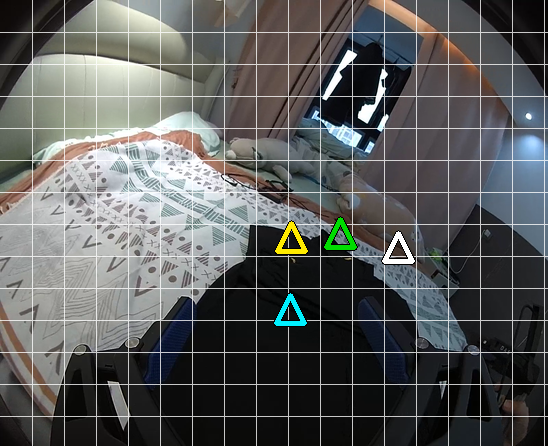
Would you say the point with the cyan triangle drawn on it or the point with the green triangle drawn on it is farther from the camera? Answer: The point with the green triangle drawn on it
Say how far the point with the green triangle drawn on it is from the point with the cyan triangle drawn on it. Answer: 520 mm
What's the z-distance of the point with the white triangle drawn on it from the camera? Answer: 1025 mm
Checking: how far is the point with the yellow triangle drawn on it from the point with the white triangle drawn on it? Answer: 774 mm
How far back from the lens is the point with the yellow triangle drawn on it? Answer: 595 mm
